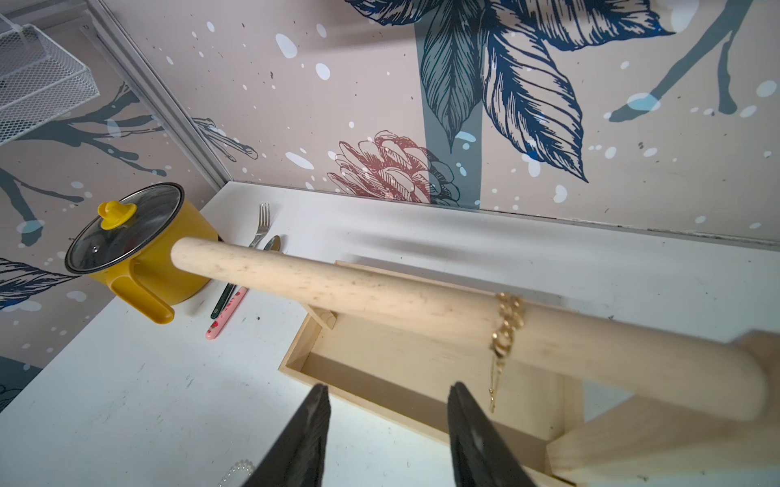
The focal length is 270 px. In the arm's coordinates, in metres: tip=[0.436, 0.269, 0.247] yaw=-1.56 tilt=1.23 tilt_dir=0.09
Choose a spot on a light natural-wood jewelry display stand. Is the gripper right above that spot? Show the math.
Light natural-wood jewelry display stand: at (672, 437)
Going straight down, the gripper lands at: (440, 473)
Offset right in the image ≈ 0.094 m
Offset up in the image ≈ -0.009 m, after correcting for the viewing angle (in raw pixels, the point is above the landing spot)
Image right, in the arm's axes = (cos(yaw), sin(yaw)) = (cos(-1.56), sin(-1.56)) = (0.011, -1.000)
Image up, in the arm's axes = (-sin(yaw), cos(yaw)) = (1.000, 0.011)
Move = offset right * image right + offset up * image up = 0.094 * (0.011, -1.000) + (-0.009) * (1.000, 0.011) = (-0.008, -0.094) m
New position = tip + move = (0.436, 0.269) + (-0.008, -0.094) = (0.428, 0.175) m
Distance to move = sqrt((-0.008)^2 + (-0.094)^2) = 0.094 m
Lined up (within 0.02 m)? 0.094 >= 0.02, so no
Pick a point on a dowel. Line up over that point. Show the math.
Dowel: at (705, 376)
Going straight down, the gripper lands at: (440, 473)
Offset right in the image ≈ 0.085 m
Offset up in the image ≈ -0.004 m
Image right, in the arm's axes = (cos(yaw), sin(yaw)) = (cos(-1.56), sin(-1.56)) = (0.011, -1.000)
Image up, in the arm's axes = (-sin(yaw), cos(yaw)) = (1.000, 0.011)
Move = offset right * image right + offset up * image up = 0.085 * (0.011, -1.000) + (-0.004) * (1.000, 0.011) = (-0.003, -0.085) m
New position = tip + move = (0.436, 0.269) + (-0.003, -0.085) = (0.433, 0.184) m
Distance to move = sqrt((-0.003)^2 + (-0.085)^2) = 0.085 m
Lined up before moving (within 0.02 m)? 0.085 >= 0.02, so no
